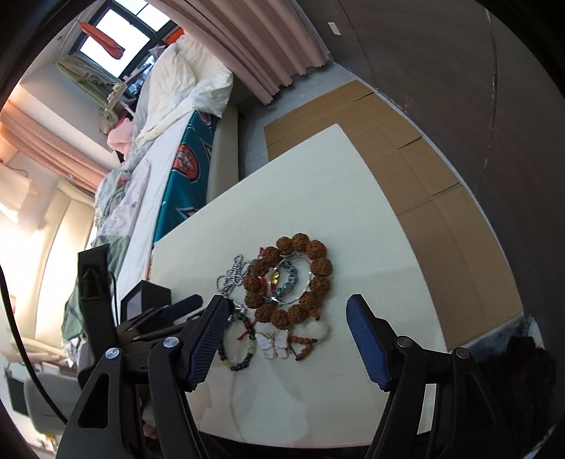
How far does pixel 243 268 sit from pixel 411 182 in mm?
642

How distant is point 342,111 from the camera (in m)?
0.934

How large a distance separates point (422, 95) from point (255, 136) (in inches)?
39.58

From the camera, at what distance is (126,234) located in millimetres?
567

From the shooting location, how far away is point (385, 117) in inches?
30.70

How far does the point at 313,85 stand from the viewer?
118.3 centimetres

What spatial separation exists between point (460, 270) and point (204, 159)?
3.180ft

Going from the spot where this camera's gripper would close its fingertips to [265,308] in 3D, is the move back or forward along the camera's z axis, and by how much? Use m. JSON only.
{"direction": "forward", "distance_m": 0.074}

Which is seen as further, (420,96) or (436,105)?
(420,96)

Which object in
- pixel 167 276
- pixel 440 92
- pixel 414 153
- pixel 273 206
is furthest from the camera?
pixel 414 153

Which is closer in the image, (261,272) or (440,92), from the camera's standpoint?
(261,272)

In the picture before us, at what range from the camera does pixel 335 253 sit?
20.4cm

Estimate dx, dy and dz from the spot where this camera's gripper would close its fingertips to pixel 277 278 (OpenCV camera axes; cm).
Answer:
(-1.0, 0.0, 9.5)

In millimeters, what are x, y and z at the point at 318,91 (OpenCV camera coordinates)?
(208, -957, 1123)

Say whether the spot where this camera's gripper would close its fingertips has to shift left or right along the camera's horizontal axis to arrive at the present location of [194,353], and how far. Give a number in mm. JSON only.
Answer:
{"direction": "left", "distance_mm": 34}

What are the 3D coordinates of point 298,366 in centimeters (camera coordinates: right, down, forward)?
(1.2, 11.4, 17.8)

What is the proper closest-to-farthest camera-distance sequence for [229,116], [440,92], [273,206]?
1. [273,206]
2. [440,92]
3. [229,116]

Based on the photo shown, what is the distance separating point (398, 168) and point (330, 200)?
0.605m

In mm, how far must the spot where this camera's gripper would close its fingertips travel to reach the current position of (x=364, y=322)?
53

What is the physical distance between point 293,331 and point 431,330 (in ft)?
0.409

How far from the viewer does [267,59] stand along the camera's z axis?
1.047 metres

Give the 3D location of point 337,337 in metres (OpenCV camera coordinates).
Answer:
(0.045, 0.082, 0.172)

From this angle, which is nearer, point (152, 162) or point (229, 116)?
point (152, 162)

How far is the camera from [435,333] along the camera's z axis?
126 millimetres

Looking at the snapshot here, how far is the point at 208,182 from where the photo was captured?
0.758 m

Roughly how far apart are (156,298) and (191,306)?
105mm

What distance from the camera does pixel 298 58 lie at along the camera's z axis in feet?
3.608
